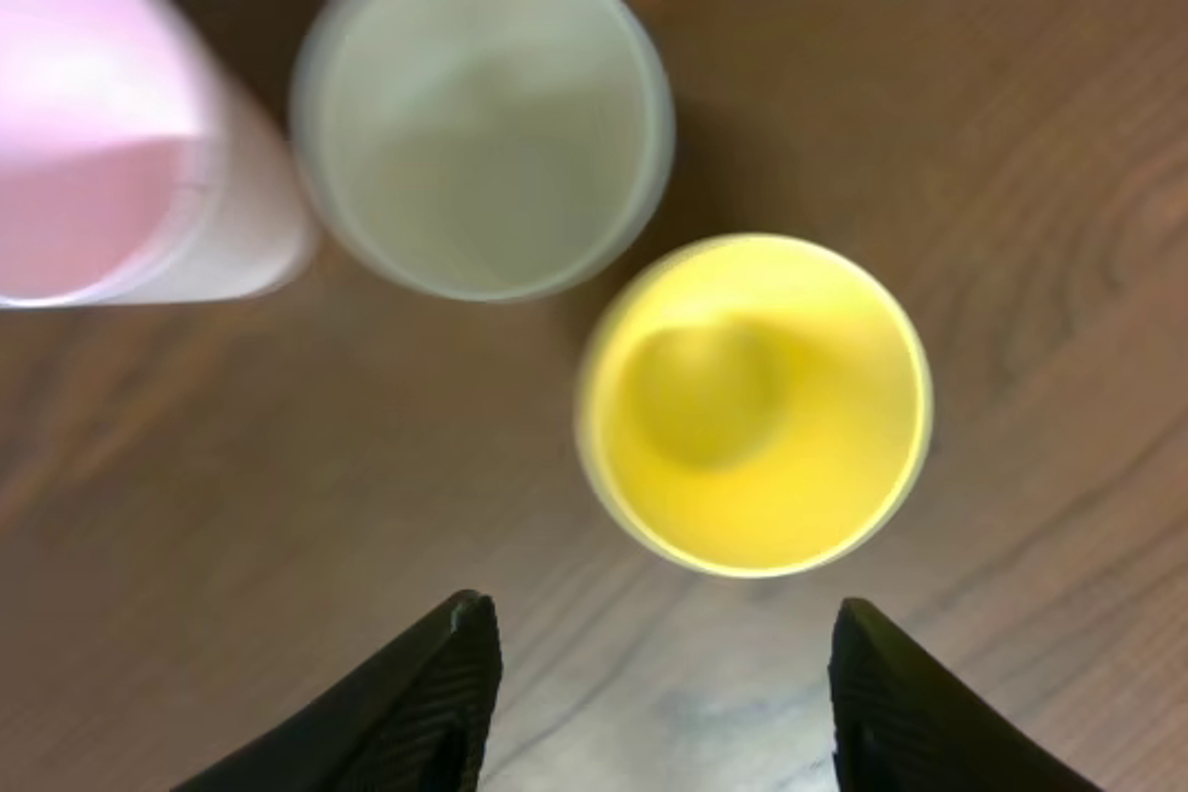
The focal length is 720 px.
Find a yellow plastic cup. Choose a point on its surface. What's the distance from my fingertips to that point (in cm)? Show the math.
Where the fingertips would meet: at (654, 655), depth ≈ 9.5 cm
Yellow plastic cup: at (753, 427), depth ≈ 24.0 cm
Forward = object depth − fingertip depth = 24.0 − 9.5 = 14.5 cm
Right of the fingertips ≈ 3.3 cm
Down from the fingertips ≈ -2.3 cm
Straight-line distance = √(forward² + right² + down²) = √(14.5² + 3.3² + (-2.3)²) = 15.0 cm
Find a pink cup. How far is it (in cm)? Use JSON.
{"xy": [130, 205], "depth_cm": 21.9}
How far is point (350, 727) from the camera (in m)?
0.067
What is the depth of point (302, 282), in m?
0.233
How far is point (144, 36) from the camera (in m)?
0.164
